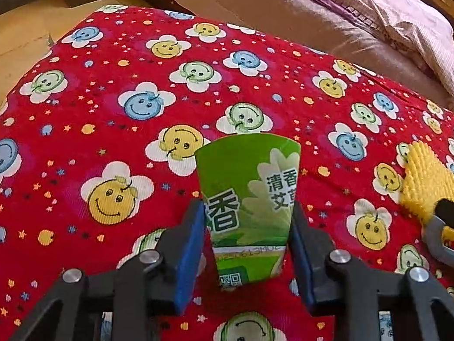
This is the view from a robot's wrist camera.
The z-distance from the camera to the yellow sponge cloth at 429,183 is 0.183 m.
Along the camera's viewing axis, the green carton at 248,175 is 0.107 m out.
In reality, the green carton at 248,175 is 0.037 m wide.
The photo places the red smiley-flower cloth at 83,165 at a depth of 0.133 m.
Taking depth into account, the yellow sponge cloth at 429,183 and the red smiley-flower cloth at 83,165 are 0.251 m apart.
